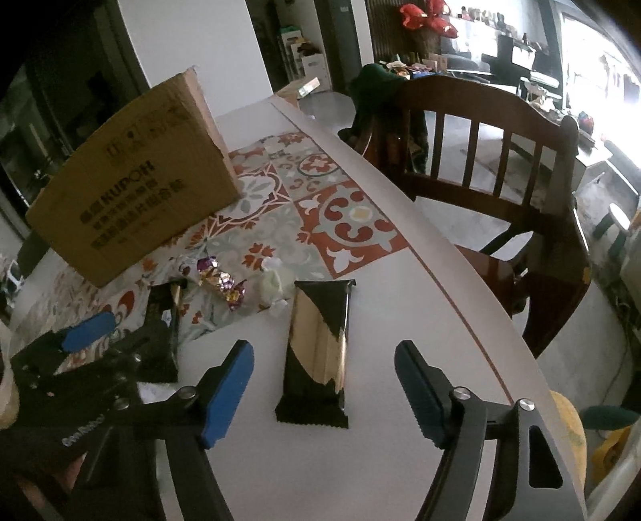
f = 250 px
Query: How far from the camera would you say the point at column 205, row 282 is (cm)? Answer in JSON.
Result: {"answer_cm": 18.9}
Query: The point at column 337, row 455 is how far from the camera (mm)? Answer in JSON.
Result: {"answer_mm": 110}
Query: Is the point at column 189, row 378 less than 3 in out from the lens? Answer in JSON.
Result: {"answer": false}
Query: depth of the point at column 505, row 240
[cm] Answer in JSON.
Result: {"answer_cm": 37.6}
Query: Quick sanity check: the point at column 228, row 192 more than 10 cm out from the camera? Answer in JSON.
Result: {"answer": true}
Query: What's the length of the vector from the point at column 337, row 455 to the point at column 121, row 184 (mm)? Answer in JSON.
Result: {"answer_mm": 272}
